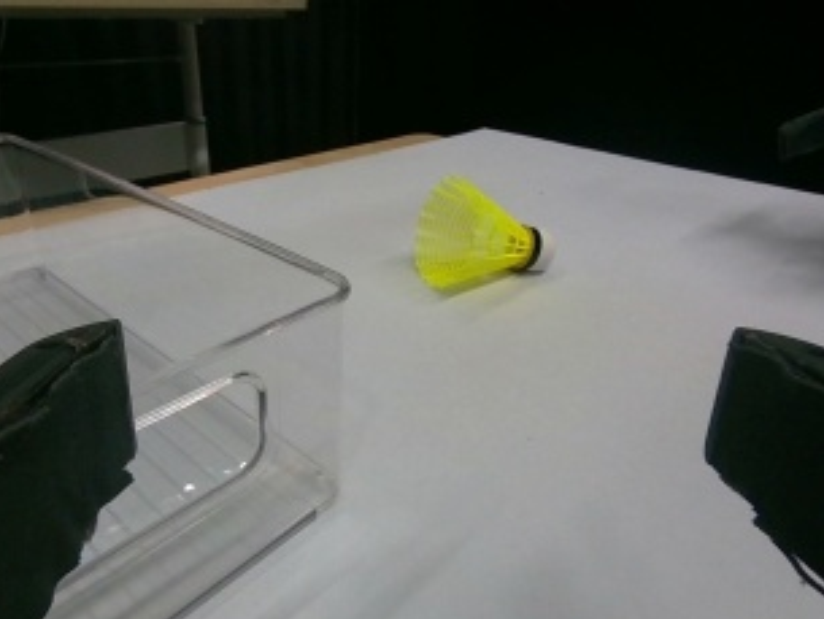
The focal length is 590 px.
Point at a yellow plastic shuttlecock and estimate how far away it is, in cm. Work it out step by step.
Position in the image: (476, 244)
Opposite edges: (450, 285), (502, 209)
Span in pixels = sqrt((502 - 450)^2 + (285 - 209)^2) = 92 px
Actual span: about 5.3 cm
Depth = focal length * actual span / span in pixels = 590 * 5.3 / 92 = 34.0 cm
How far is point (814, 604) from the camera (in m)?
0.172
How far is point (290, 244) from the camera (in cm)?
38.7
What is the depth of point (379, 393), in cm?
24.9
